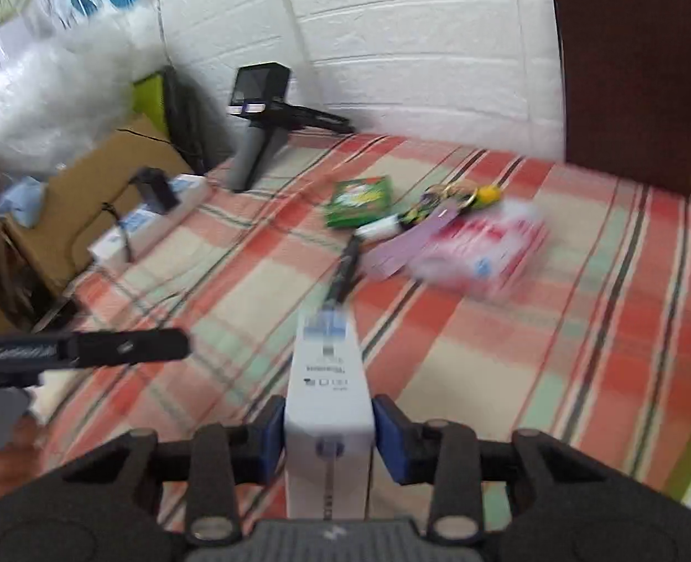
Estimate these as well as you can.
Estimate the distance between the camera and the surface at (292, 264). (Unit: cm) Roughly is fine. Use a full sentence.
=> The surface at (292, 264) has a depth from the camera of 39 centimeters.
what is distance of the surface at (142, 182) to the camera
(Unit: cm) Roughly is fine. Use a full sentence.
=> The distance from the camera to the surface at (142, 182) is 46 centimeters.
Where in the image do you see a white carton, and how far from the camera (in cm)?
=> (328, 416), 11 centimeters
